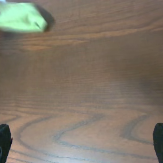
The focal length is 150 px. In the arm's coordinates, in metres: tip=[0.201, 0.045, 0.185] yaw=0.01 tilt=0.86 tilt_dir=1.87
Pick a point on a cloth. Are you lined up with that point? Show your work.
Cloth: pixel (16, 22)
Going straight down, the gripper lands at: (113, 139)
Offset right in the picture ≈ -0.217 m
Offset up in the picture ≈ 0.276 m
Picture right, in the arm's axes = (cos(yaw), sin(yaw)) = (cos(0.01), sin(0.01)) = (1.000, 0.010)
Picture up, in the arm's axes = (-sin(yaw), cos(yaw)) = (-0.010, 1.000)
Move = offset right × picture right + offset up × picture up = -0.217 × (1.000, 0.010) + 0.276 × (-0.010, 1.000) = (-0.220, 0.274) m
Goal = tip + move = (0.201, 0.045) + (-0.220, 0.274) = (-0.019, 0.319) m
Distance to move = √((-0.220)² + 0.274²) = 0.351 m
Lined up (within 0.02 m)? 0.351 ≥ 0.02, so no
